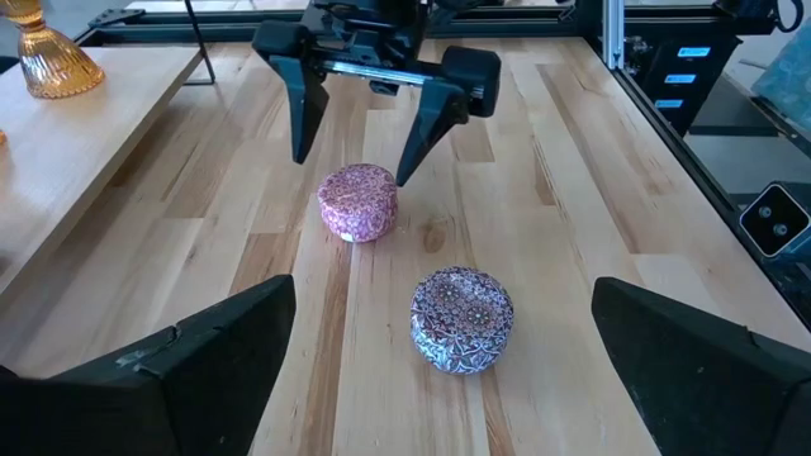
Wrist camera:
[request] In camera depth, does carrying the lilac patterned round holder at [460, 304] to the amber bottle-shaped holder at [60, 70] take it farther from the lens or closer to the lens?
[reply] farther
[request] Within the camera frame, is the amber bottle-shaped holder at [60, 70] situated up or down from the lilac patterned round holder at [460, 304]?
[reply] up
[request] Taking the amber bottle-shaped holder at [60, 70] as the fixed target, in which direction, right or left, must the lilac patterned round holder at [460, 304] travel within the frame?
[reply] left
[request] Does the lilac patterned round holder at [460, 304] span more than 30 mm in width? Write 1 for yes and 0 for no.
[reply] 1
